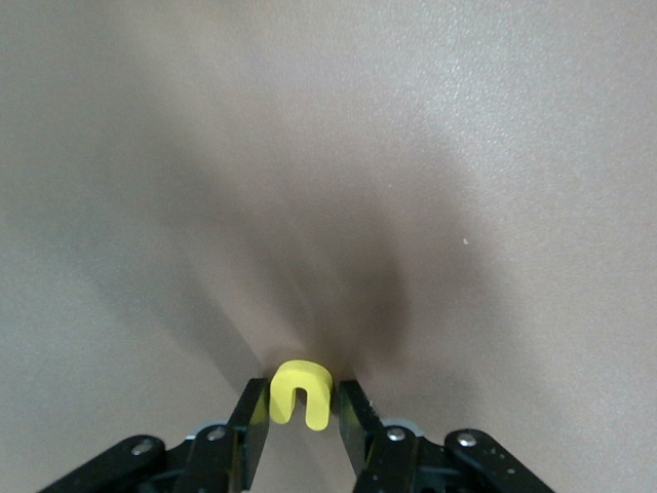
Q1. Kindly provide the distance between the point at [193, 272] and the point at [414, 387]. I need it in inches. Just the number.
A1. 3.7

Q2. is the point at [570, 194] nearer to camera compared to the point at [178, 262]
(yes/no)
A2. yes

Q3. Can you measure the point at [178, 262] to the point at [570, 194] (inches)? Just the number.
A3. 5.4

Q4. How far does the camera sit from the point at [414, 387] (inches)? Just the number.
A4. 5.8

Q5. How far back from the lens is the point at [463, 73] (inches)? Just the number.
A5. 4.7

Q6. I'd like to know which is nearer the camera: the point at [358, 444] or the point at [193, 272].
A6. point at [358, 444]

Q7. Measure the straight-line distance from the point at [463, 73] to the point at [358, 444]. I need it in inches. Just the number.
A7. 4.6

